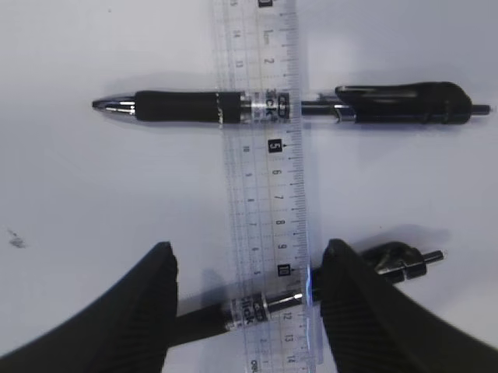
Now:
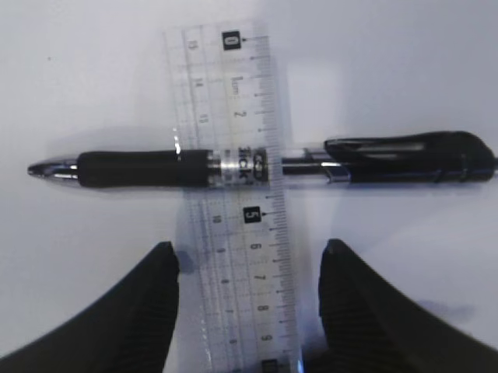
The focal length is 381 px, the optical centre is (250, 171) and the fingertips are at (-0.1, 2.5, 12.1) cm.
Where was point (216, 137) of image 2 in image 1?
[249, 80]
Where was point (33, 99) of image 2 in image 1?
[95, 45]
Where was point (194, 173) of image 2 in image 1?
[230, 112]
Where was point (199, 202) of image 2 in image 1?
[233, 134]
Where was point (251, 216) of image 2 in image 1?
[274, 147]
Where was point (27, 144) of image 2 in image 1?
[90, 84]
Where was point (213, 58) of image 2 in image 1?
[249, 14]
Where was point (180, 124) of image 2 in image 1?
[220, 69]
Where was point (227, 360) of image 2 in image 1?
[250, 264]
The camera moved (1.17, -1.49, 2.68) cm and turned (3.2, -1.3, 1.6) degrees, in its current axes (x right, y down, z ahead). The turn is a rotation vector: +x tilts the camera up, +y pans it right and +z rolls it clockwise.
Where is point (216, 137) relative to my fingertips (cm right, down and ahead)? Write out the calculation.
Same point in image 1: (249, 80)
Lens distortion: small
With the camera's turn undone = (249, 80) rotated by (-3.2, 1.3, -1.6) degrees = (255, 102)
Disparity in x = 255 − 216 = 39 px
Pixels from centre = 255 − 250 = 5 px
Depth = (focal length × move right − pixels from centre × move ahead) / disparity = (381 × 1.17 − 5 × 2.68) / 39 = (445.77 − 13.4) / 39 = 432.37 / 39 = 11.1 cm
Right of the camera = (x − centre x) × depth / focal length = (216 − 250) × 11.1 / 381 = -1.0 cm
Down from the camera = (y − centre y) × depth / focal length = (137 − 171) × 11.1 / 381 = -1.0 cm
Offset = (right, down, depth) − fingertips = (-1.0, -1.0, 11.1) − (-0.1, 2.5, 12.1) = (-0.9, -3.5, -1.0) cm
Between the fingers? no
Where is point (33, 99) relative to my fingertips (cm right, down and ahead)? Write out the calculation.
Same point in image 1: (95, 45)
Lens distortion: small
With the camera's turn undone = (95, 45) rotated by (-3.2, 1.3, -1.6) degrees = (104, 73)
Disparity in x = 104 − 33 = 71 px
Pixels from centre = 104 − 250 = -146 px
Depth = (focal length × move right − pixels from centre × move ahead) / disparity = (381 × 1.17 − (-146) × 2.68) / 71 = (445.77 − (-391.28)) / 71 = 837.05 / 71 = 11.8 cm
Right of the camera = (x − centre x) × depth / focal length = (33 − 250) × 11.8 / 381 = -6.7 cm
Down from the camera = (y − centre y) × depth / focal length = (99 − 171) × 11.8 / 381 = -2.2 cm
Offset = (right, down, depth) − fingertips = (-6.7, -2.2, 11.8) − (-0.1, 2.5, 12.1) = (-6.6, -4.7, -0.3) cm
Between the fingers? no
